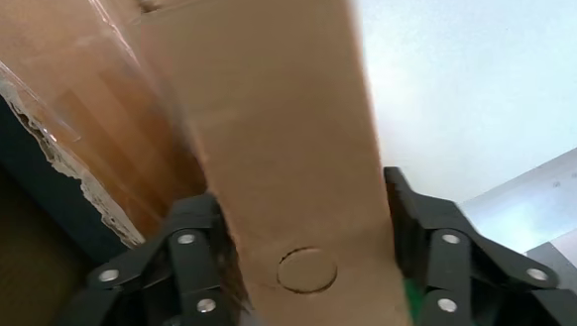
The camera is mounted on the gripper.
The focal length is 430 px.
### i need the depth for pixel (300, 240)
Answer in cm.
Maybe 13.6 cm.

### For pixel (516, 138) and the small box at pixel (283, 158), whose distance to the camera is larger?
pixel (516, 138)

